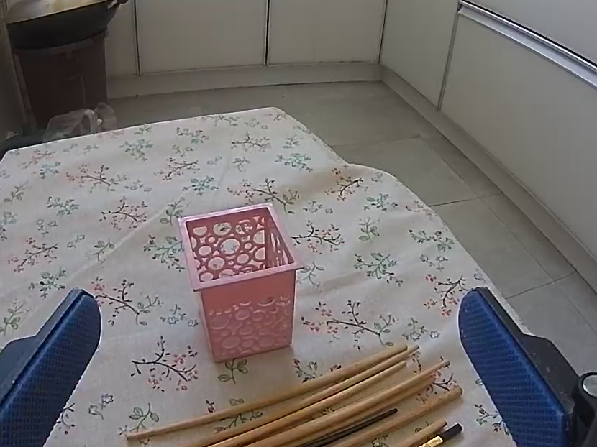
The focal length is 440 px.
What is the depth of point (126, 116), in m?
1.243
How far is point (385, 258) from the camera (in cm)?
44.9
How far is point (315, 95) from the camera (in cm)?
142.4
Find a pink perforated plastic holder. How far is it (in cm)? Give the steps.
Pixel: (243, 281)
Endpoints: (196, 292), (297, 268)
Apparent size = √((297 − 196)² + (292 − 268)²) = 104 px
Real size ≈ 7.1 cm
Distance from the camera = focal length × real size ÷ apparent size = 440 × 7.1 ÷ 104 = 30.0 cm
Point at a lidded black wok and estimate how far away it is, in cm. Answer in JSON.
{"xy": [70, 8], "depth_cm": 85.5}
